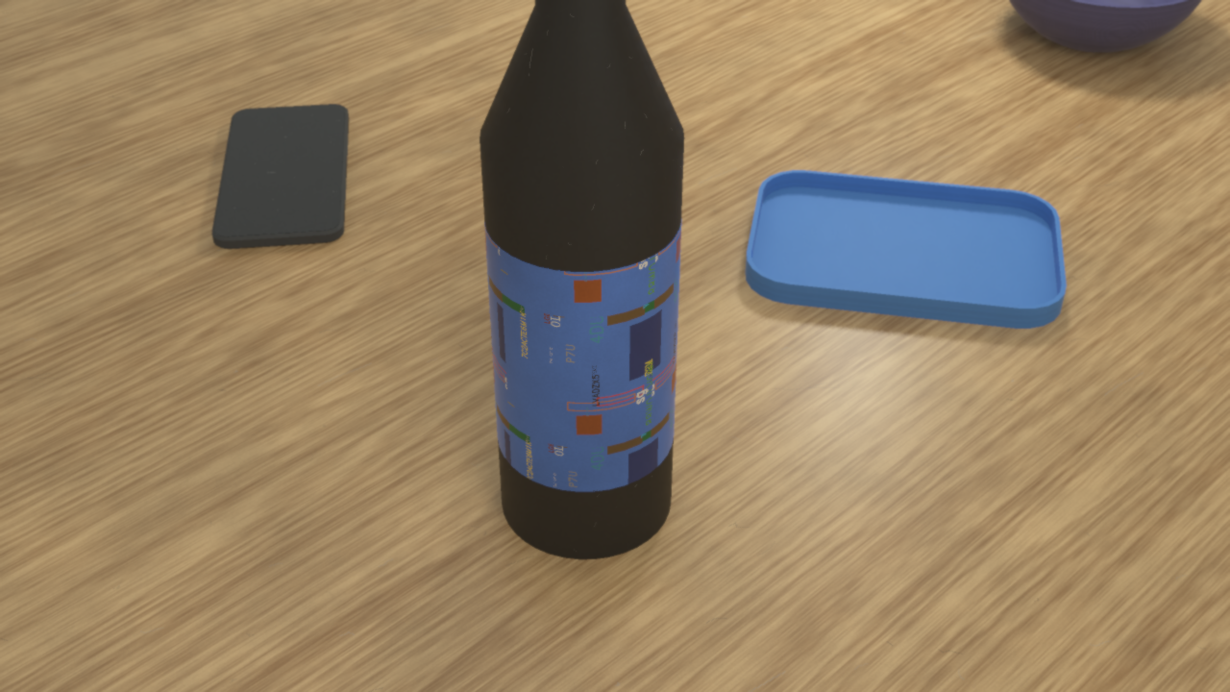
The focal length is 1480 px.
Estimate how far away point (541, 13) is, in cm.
50.9
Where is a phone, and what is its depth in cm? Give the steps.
Position in the image: (283, 177)
Opposite edges: (221, 176), (346, 176)
Span in the image = 346 - 221 = 125 px
Real span ≈ 7.3 cm
Distance = focal length × real span / span in the image = 1480 × 7.3 / 125 = 86.4 cm
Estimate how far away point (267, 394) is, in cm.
71.9
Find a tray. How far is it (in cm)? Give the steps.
Position in the image: (907, 249)
Opposite edges: (751, 231), (1064, 264)
Span in the image = √((1064 - 751)² + (264 - 231)²) = 315 px
Real span ≈ 17.0 cm
Distance = focal length × real span / span in the image = 1480 × 17.0 / 315 = 79.9 cm
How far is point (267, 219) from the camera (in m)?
0.827
